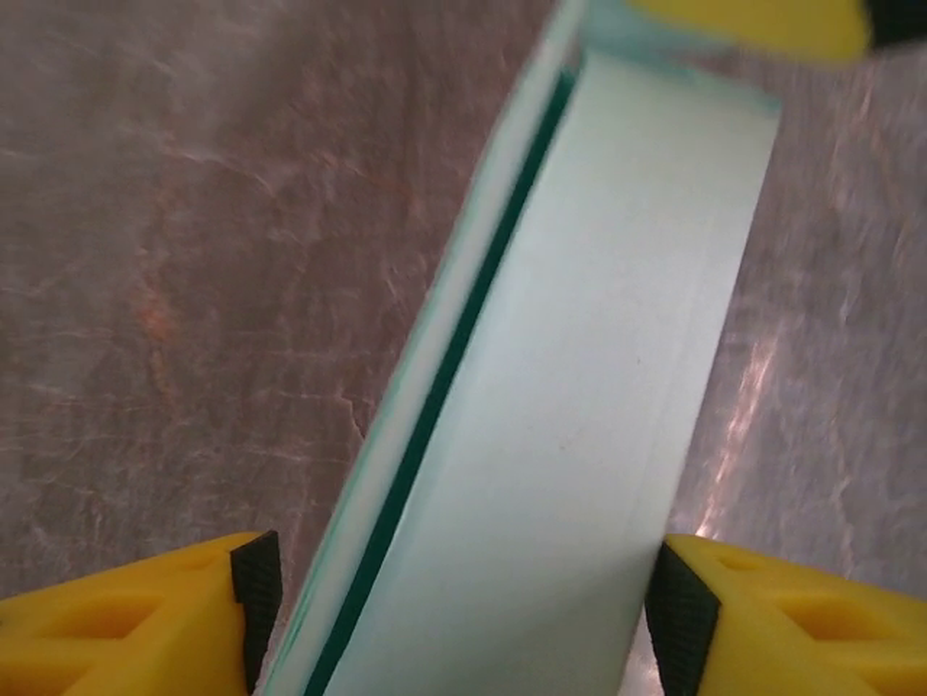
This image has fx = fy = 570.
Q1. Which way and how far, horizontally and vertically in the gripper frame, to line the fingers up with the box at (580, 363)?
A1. The gripper should go 1.8 centimetres to the right and 3.1 centimetres up.

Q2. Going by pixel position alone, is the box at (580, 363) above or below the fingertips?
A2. The box at (580, 363) appears above the fingertips in the image.

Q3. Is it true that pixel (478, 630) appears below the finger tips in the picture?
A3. Yes.

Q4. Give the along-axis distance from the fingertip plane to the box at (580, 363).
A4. The box at (580, 363) is 1.0 centimetres ahead.

